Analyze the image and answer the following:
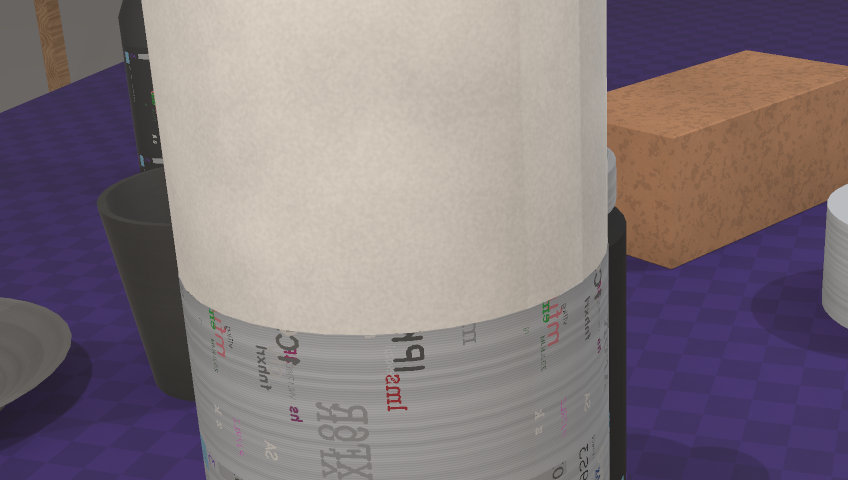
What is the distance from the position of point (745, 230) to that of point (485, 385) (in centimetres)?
47.2

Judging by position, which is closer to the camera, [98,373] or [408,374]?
[408,374]

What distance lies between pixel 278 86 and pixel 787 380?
0.369 meters

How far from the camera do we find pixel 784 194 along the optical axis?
688 millimetres

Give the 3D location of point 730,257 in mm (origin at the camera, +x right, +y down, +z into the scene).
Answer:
(157, 9, 650)

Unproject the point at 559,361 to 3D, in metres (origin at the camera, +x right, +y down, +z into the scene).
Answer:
(0.025, 0.023, 0.238)

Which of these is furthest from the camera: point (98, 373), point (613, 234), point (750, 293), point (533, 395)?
point (750, 293)

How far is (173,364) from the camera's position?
1.736 feet

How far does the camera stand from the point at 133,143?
0.913m

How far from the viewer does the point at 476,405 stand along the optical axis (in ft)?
0.754

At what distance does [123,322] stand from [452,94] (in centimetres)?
44.0

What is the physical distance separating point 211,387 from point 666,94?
0.486m

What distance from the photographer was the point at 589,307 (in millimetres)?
243

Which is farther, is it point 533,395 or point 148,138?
point 148,138

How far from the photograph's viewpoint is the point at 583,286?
0.239 metres

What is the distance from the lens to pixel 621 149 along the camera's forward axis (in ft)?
2.107

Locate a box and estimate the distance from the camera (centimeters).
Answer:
(725, 151), 64.4 centimeters

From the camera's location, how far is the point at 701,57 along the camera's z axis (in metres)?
1.059
